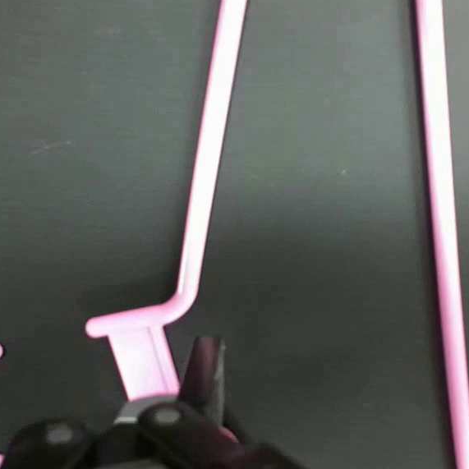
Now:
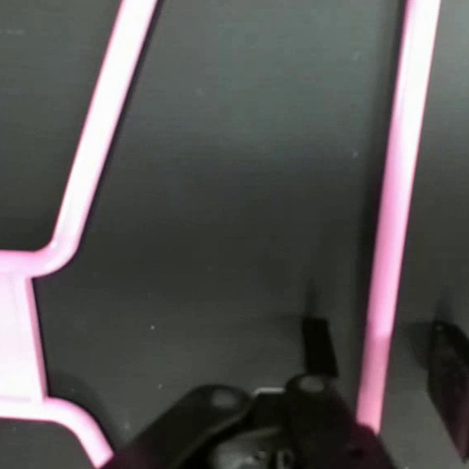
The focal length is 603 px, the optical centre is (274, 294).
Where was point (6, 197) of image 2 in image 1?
[134, 266]
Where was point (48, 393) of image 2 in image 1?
hidden
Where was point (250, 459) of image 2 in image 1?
on the gripper
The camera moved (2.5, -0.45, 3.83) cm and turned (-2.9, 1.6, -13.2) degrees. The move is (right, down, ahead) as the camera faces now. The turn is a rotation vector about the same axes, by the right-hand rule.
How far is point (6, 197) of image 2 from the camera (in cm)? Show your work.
Same point in image 1: (134, 266)
Lens distortion: small
With the camera's turn undone = (134, 266) rotated by (2.9, -1.6, 13.2) degrees = (129, 202)
Shift in x = 129 - 6 = 123 px
Pixels from centre = 129 - 274 = -145 px
Depth = (focal length · move right - pixels from centre · move ahead) / shift = (603 · 2.5 - (-145) · 3.83) / 123 = (1507.5 - (-555.35)) / 123 = 2062.85 / 123 = 16.8 cm
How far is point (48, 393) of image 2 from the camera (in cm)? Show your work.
Same point in image 1: hidden, so can't triangulate
Estimated depth ≈ 19.3 cm
